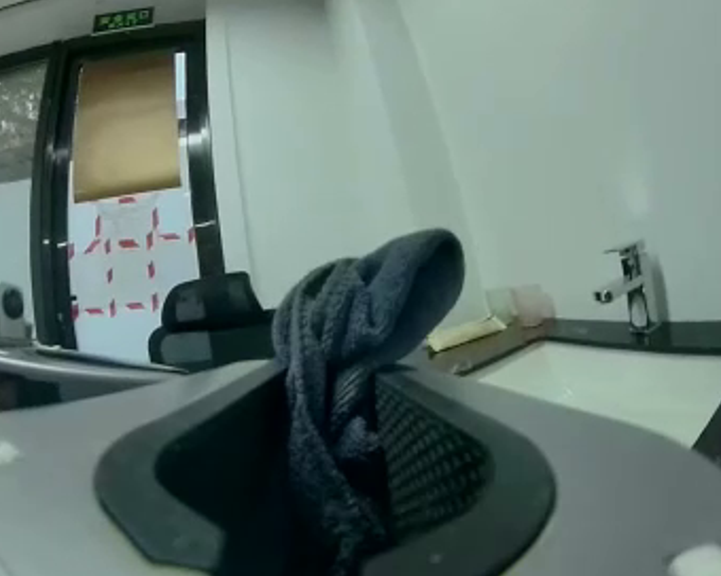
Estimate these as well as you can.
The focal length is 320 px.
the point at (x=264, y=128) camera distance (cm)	113
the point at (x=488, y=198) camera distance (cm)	90
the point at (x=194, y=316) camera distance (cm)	95
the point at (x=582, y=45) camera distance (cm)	48
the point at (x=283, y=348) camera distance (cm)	11
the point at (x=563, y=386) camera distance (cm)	51
